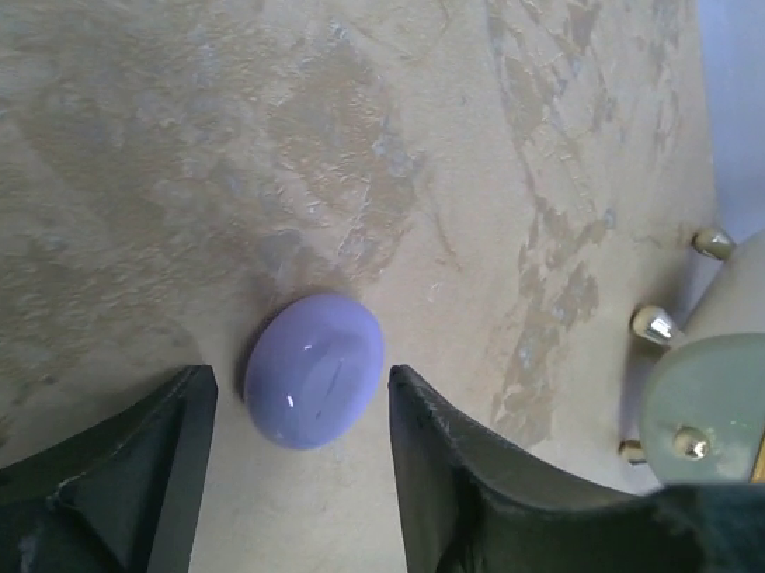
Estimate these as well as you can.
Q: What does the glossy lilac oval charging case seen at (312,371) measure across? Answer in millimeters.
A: 48 millimeters
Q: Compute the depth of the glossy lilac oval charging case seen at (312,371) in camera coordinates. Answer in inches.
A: 6.0 inches
